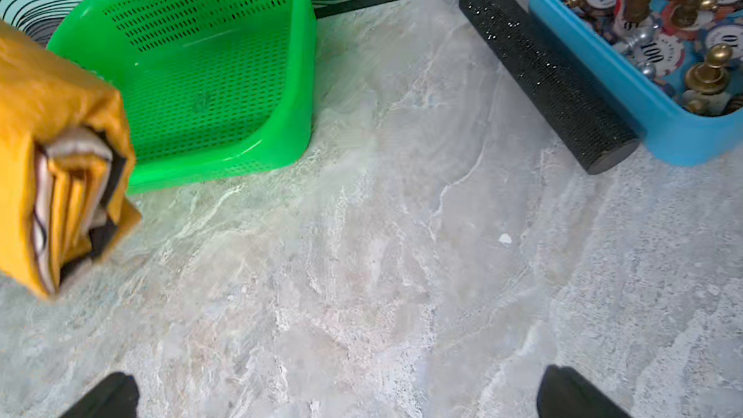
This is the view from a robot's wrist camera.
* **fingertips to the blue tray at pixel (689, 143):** 288 millimetres
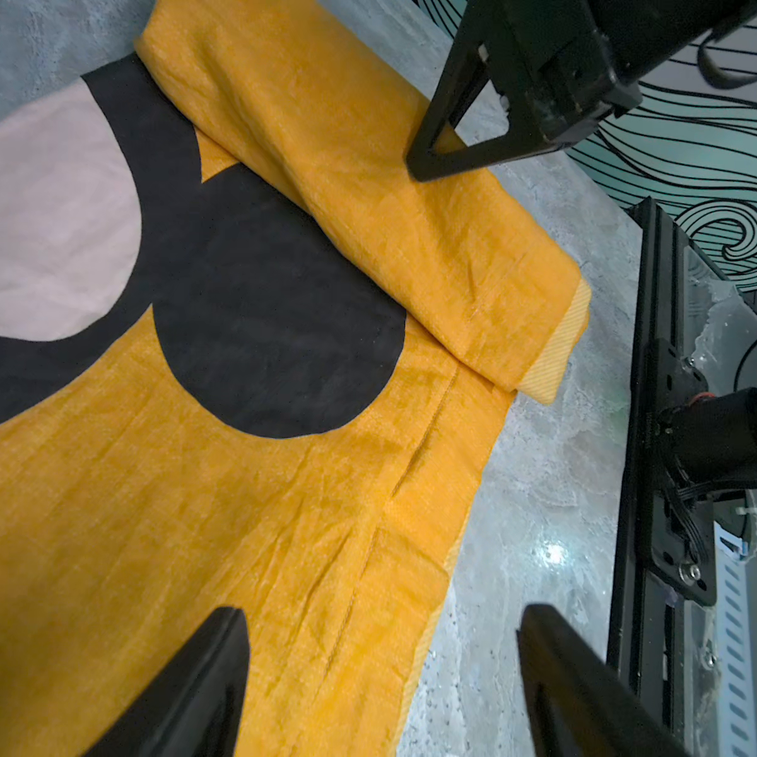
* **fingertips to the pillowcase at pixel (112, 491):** 123 millimetres
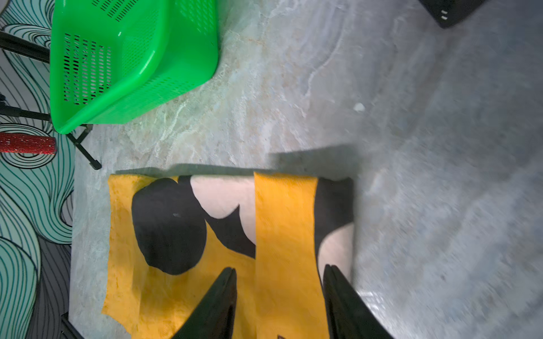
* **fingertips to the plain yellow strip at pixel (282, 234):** 79 millimetres
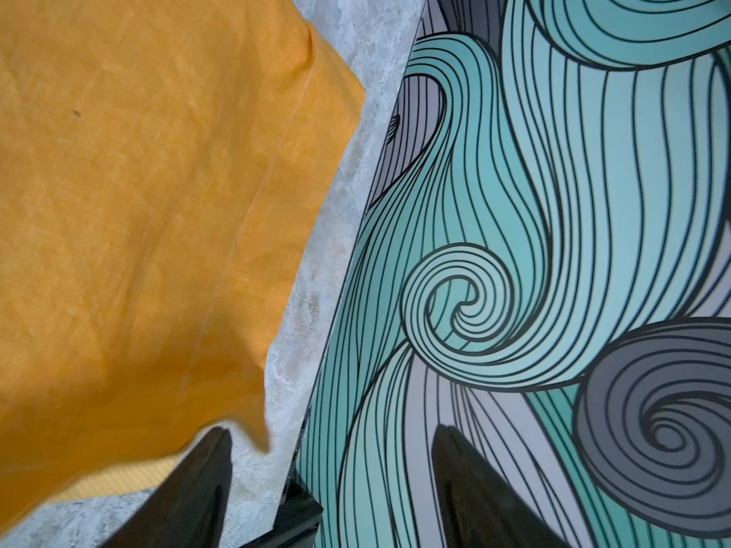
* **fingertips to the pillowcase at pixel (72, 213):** 132 millimetres
